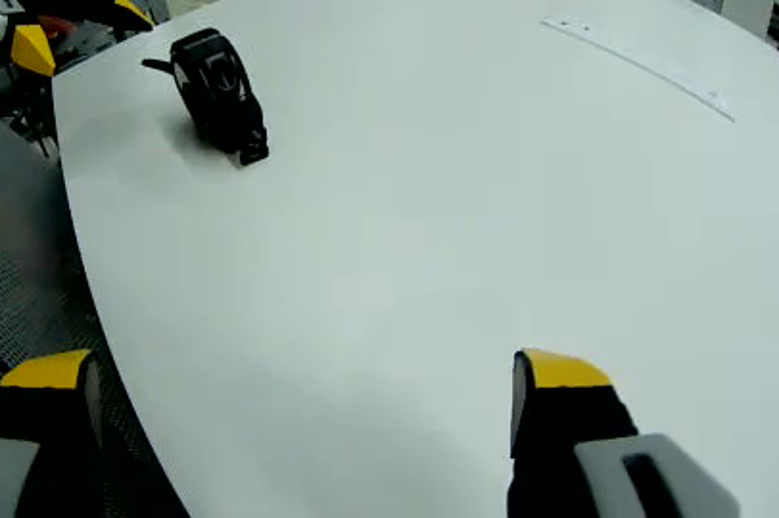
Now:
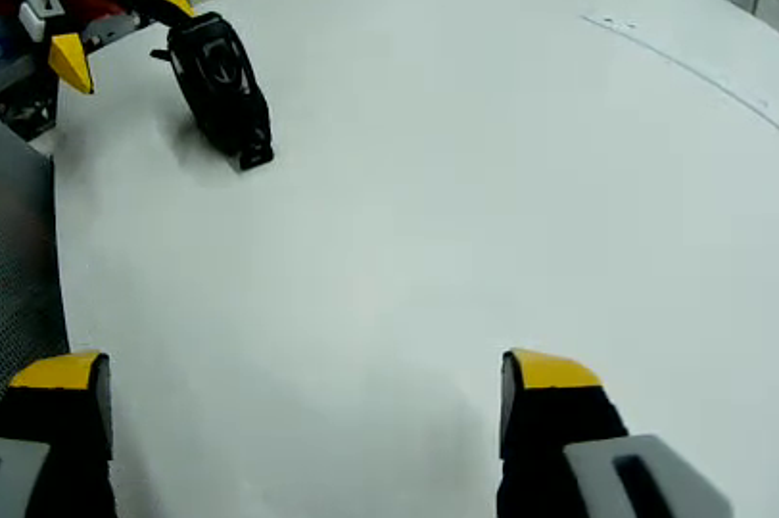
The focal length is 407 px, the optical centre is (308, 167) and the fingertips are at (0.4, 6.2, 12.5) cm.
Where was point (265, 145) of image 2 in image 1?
[262, 144]
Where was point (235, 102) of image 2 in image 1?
[233, 107]
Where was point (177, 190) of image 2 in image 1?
[178, 190]
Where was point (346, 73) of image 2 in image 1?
[329, 80]
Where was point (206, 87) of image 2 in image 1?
[208, 95]
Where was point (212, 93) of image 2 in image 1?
[213, 100]
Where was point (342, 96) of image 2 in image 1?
[327, 101]
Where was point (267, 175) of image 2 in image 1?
[264, 175]
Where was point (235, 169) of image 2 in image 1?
[234, 166]
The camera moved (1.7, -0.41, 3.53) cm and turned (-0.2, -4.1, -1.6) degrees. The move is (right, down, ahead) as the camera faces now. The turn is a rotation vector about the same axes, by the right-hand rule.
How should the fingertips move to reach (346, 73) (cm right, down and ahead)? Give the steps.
In image 1: (329, 80)
Lens distortion: small
Without the rotation = (329, 80) rotated by (0.2, 4.1, 1.6) degrees = (361, 79)
Disparity in x = 361 − 346 = 15 px
Pixels from centre = 361 − 308 = 53 px
Depth = (focal length × move right − pixels from centre × move ahead) / disparity = (407 × 1.7 − 53 × 3.53) / 15 = (691.9 − 187.09) / 15 = 504.81 / 15 = 33.7 cm
Right of the camera = (x − centre x) × depth / focal length = (346 − 308) × 33.7 / 407 = 3.1 cm
Down from the camera = (y − centre y) × depth / focal length = (73 − 167) × 33.7 / 407 = -7.8 cm
Offset = (right, down, depth) − fingertips = (3.1, -7.8, 33.7) − (0.4, 6.2, 12.5) = (2.7, -14.0, 21.2) cm
Between the fingers? no
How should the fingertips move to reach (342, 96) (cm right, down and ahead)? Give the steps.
In image 1: (327, 101)
Lens distortion: small
Without the rotation = (327, 101) rotated by (0.2, 4.1, 1.6) degrees = (358, 100)
Disparity in x = 358 − 342 = 16 px
Pixels from centre = 358 − 308 = 50 px
Depth = (focal length × move right − pixels from centre × move ahead) / disparity = (407 × 1.7 − 50 × 3.53) / 16 = (691.9 − 176.5) / 16 = 515.4 / 16 = 32.2 cm
Right of the camera = (x − centre x) × depth / focal length = (342 − 308) × 32.2 / 407 = 2.7 cm
Down from the camera = (y − centre y) × depth / focal length = (96 − 167) × 32.2 / 407 = -5.6 cm
Offset = (right, down, depth) − fingertips = (2.7, -5.6, 32.2) − (0.4, 6.2, 12.5) = (2.3, -11.8, 19.7) cm
Between the fingers? no
